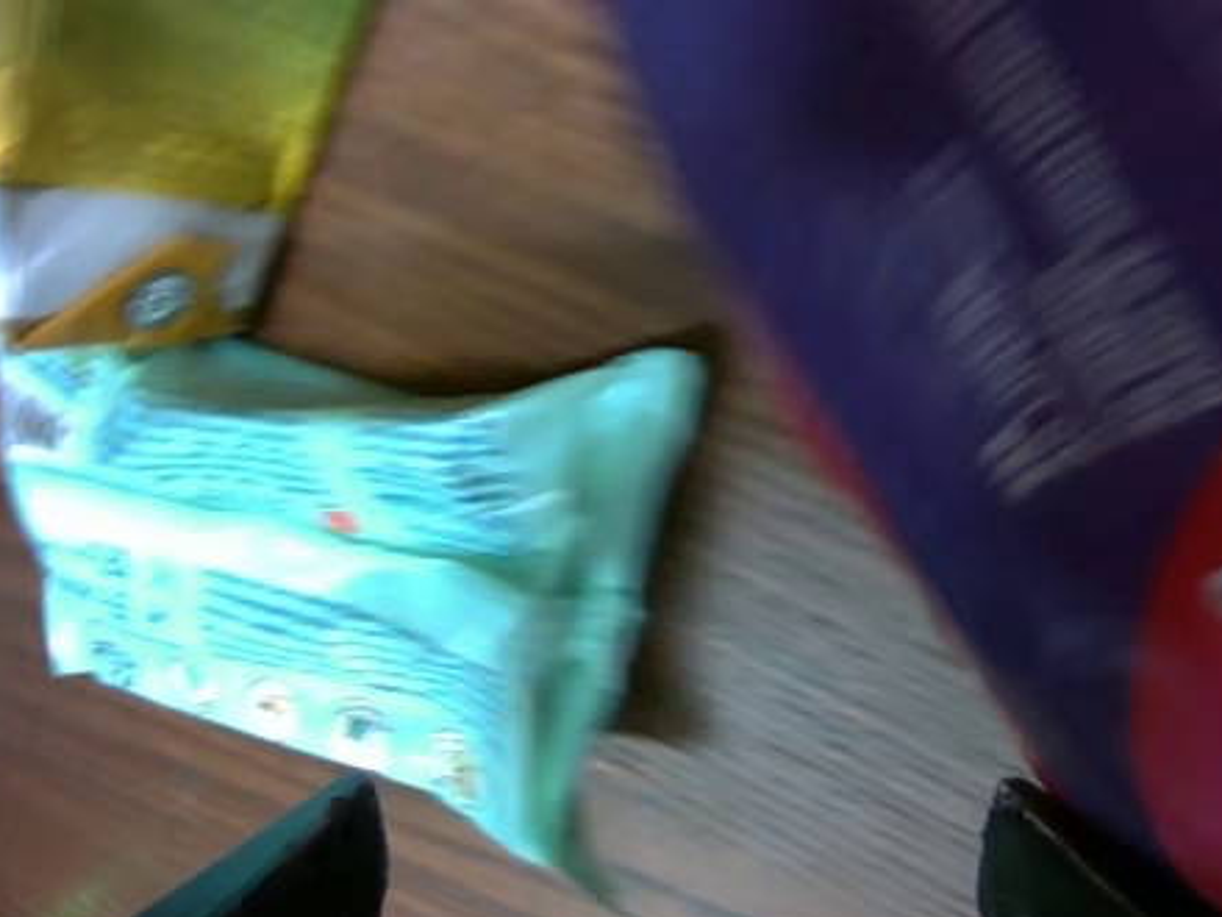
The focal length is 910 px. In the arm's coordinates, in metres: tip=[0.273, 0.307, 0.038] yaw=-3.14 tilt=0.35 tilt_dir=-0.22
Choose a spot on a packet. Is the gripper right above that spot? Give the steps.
Packet: at (84, 134)
Going straight down, the gripper lands at: (778, 632)
Gap right in the image ≈ -0.079 m
Gap up in the image ≈ 0.068 m
Image right, in the arm's axes = (cos(yaw), sin(yaw)) = (cos(-3.14), sin(-3.14)) = (-1.000, -0.002)
Image up, in the arm's axes = (-sin(yaw), cos(yaw)) = (0.002, -1.000)
Move = gap right × image right + gap up × image up = -0.079 × (-1.000, -0.002) + 0.068 × (0.002, -1.000) = (0.079, -0.068) m
Goal = tip + move = (0.273, 0.307) + (0.079, -0.068) = (0.352, 0.239) m
Distance to move = √(0.079² + (-0.068)²) = 0.104 m
Lined up (within 0.02 m)? 0.104 ≥ 0.02, so no
